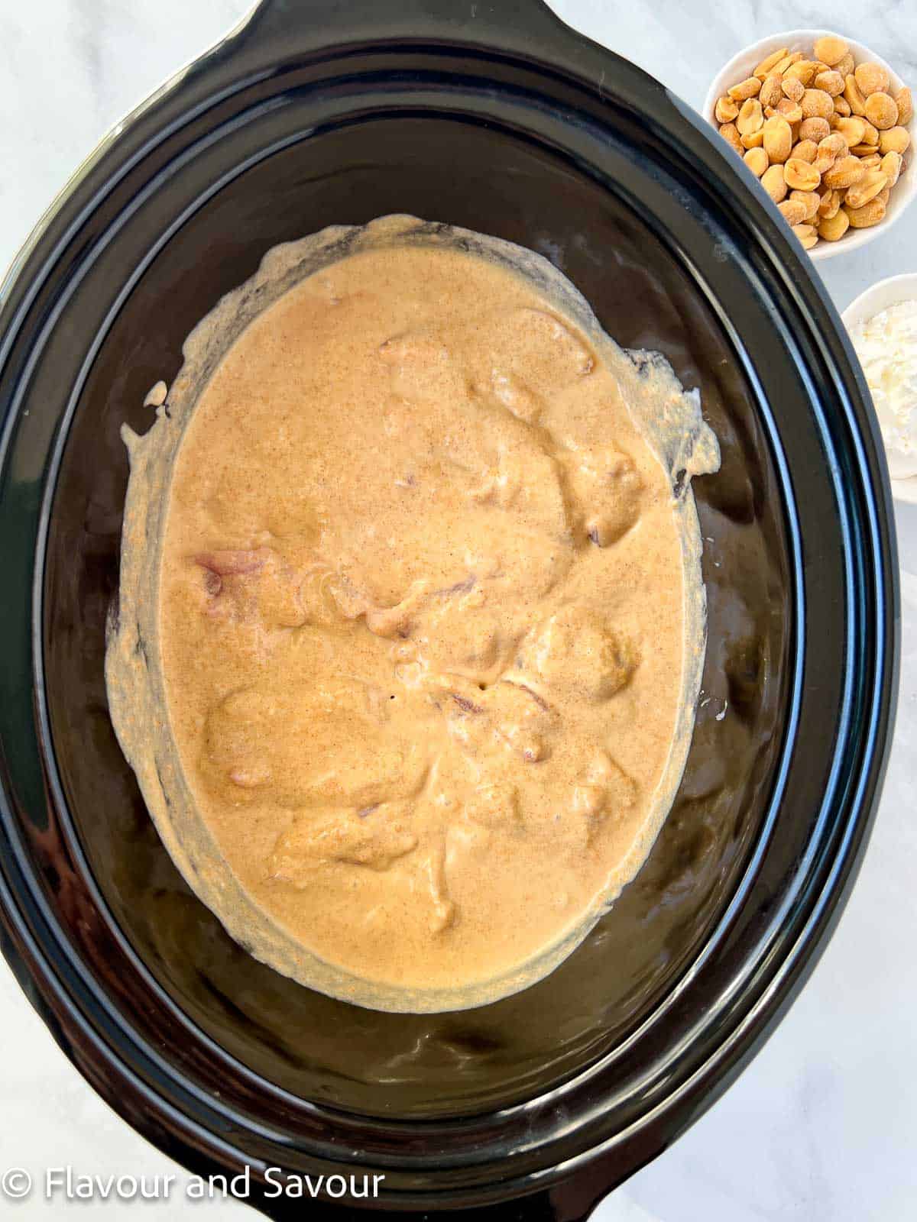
What depth does the camera see the creamy peanut sauce at (m)? approx. 0.453 m
Tell me how wide the creamy peanut sauce is. Give it in m. approx. 0.182 m
